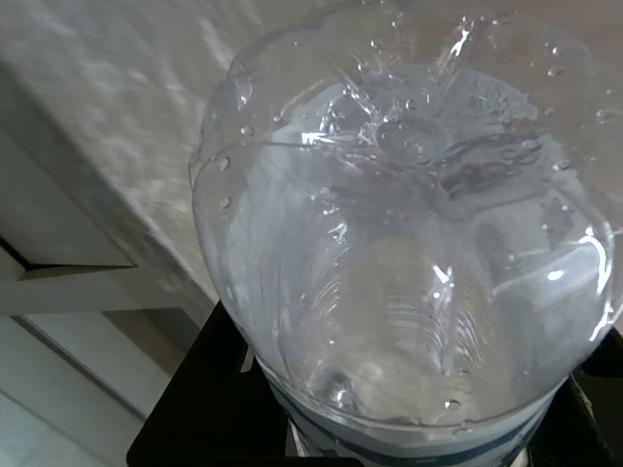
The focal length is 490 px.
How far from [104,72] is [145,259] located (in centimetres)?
10.7

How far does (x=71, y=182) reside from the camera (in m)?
0.27

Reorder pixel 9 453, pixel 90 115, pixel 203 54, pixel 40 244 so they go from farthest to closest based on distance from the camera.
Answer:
1. pixel 9 453
2. pixel 40 244
3. pixel 203 54
4. pixel 90 115

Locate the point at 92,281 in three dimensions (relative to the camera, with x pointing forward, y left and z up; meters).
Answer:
(0.437, 0.188, -0.043)

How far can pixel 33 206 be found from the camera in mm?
394

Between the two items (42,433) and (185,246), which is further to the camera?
(42,433)

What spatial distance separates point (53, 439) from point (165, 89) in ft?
3.18

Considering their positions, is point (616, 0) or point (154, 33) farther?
point (616, 0)

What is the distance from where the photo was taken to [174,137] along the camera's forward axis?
0.31 m

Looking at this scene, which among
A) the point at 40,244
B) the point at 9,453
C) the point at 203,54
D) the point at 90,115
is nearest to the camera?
the point at 90,115

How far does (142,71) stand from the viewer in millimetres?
295

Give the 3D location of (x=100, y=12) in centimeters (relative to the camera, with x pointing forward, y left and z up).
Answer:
(27.8, 11.3, 12.0)

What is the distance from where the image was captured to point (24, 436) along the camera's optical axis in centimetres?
97.4

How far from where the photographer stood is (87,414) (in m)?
1.04

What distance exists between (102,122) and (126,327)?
500 millimetres

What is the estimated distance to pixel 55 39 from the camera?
0.26m

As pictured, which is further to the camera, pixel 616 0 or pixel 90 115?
pixel 616 0

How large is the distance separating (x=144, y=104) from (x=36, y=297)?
31.2 centimetres

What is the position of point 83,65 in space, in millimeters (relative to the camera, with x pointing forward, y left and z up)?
(266, 117, 87)

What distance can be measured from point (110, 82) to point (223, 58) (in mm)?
100

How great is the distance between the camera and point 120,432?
3.590 ft

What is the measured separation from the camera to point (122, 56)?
0.935ft

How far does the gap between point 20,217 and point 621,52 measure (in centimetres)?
64.3
